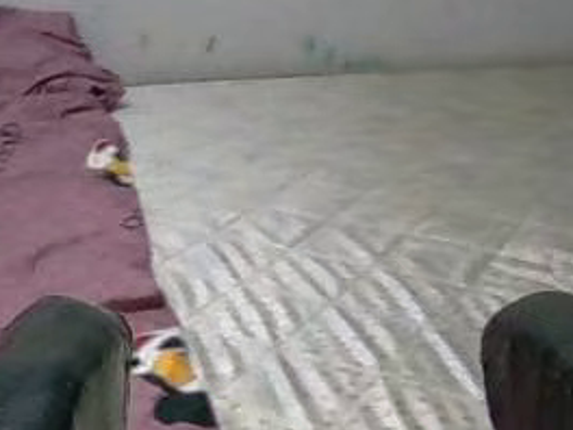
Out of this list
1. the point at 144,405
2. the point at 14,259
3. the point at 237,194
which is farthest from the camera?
the point at 237,194

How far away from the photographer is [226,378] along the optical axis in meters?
0.700

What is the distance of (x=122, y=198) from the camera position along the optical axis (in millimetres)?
1001

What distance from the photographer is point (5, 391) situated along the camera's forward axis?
72 millimetres

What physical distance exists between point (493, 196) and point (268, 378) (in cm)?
48.5

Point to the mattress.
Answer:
(461, 281)

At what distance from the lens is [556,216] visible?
3.383 ft

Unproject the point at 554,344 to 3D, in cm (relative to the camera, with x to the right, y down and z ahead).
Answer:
(2.7, 1.3, 8.9)

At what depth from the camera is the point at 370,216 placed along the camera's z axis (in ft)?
3.324

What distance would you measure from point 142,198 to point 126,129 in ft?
0.925

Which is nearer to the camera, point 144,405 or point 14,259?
point 144,405

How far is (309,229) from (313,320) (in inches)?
7.91

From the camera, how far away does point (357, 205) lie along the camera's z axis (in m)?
1.048

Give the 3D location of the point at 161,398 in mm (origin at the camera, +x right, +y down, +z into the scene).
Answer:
(-91, 134, 637)

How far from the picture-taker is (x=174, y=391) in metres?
0.645

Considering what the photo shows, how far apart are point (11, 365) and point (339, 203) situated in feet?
3.223

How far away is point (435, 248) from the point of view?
93.4cm
